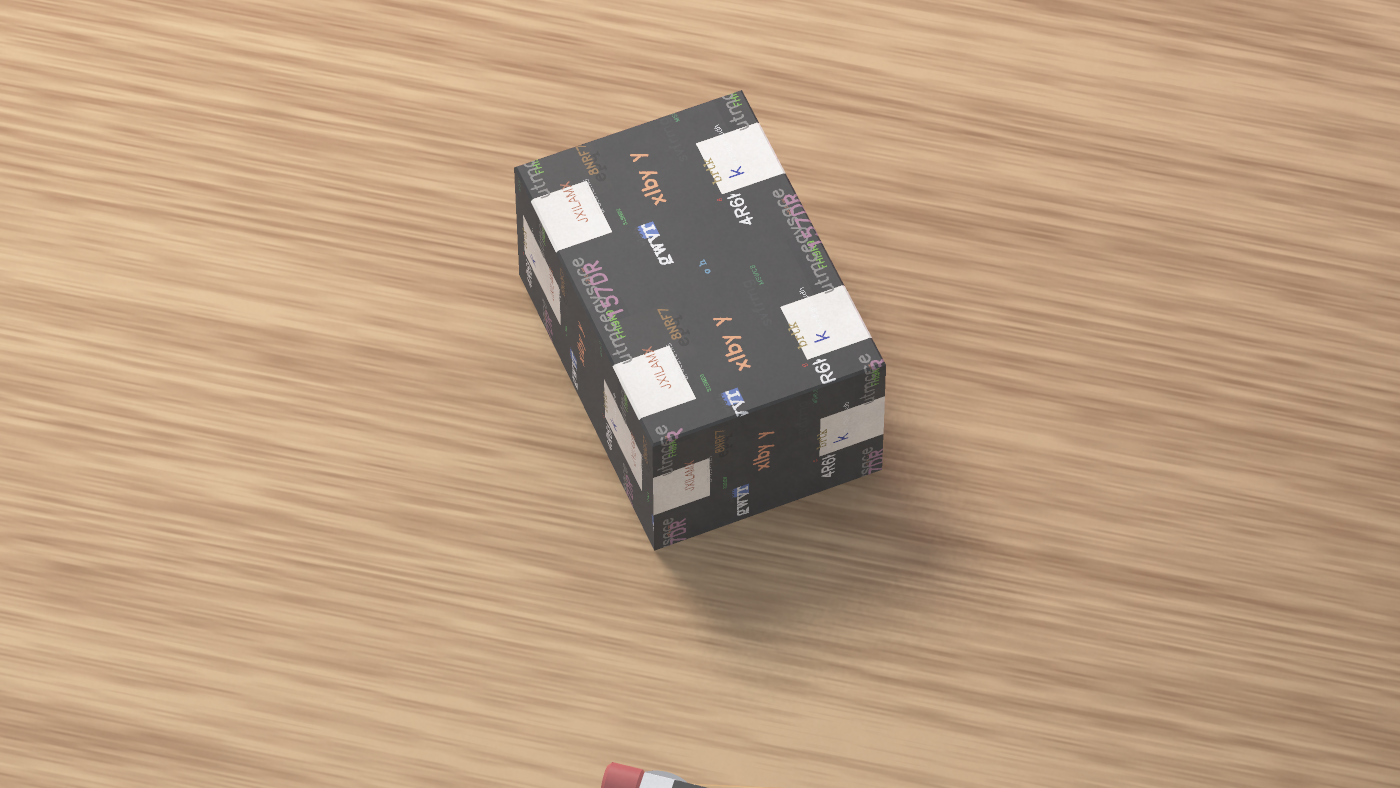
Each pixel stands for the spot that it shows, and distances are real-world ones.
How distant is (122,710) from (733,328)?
0.227 m

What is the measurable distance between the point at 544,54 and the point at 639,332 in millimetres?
171

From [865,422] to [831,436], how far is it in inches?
0.46

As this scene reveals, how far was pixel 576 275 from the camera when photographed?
195.4cm

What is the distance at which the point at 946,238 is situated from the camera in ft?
6.684

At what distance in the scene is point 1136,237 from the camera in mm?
2037

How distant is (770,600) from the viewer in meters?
1.960

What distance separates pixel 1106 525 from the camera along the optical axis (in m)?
1.975

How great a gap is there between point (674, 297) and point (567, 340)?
55 mm

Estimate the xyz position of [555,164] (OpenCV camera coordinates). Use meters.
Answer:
(-0.046, -0.074, 1.978)

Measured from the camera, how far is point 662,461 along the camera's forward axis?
75.90 inches

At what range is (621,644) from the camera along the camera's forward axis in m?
1.951

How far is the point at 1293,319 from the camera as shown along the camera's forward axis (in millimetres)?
2019

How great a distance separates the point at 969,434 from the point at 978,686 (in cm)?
9.5

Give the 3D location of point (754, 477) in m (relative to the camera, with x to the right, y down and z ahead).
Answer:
(0.017, 0.027, 1.958)

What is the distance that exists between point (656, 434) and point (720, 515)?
5.8 centimetres

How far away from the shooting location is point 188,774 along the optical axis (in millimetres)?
1925

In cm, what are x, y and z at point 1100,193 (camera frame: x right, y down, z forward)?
(13.3, -6.7, 204.7)
